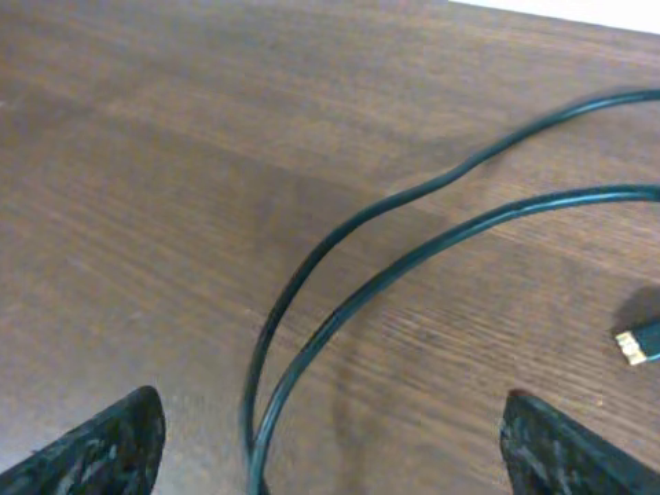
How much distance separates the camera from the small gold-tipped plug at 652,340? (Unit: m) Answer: 0.183 meters
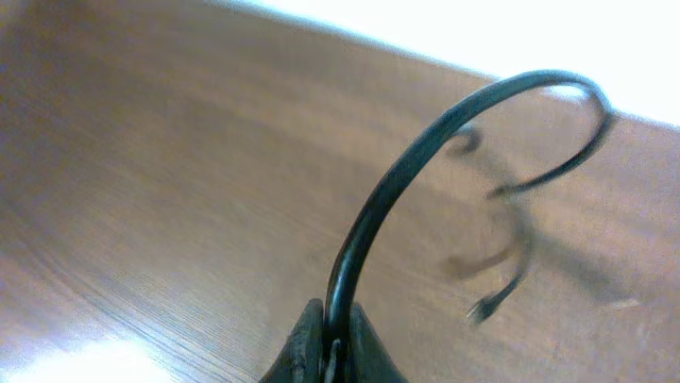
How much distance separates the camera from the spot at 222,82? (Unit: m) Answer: 0.419 meters
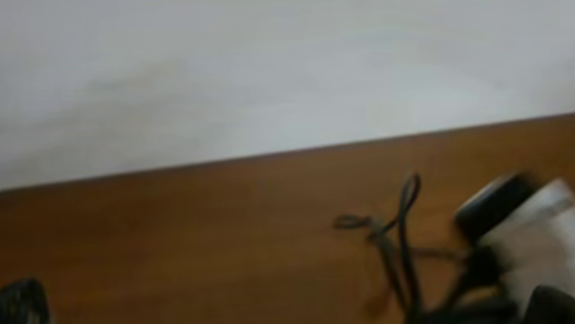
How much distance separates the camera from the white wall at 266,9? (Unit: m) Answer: 0.424 meters
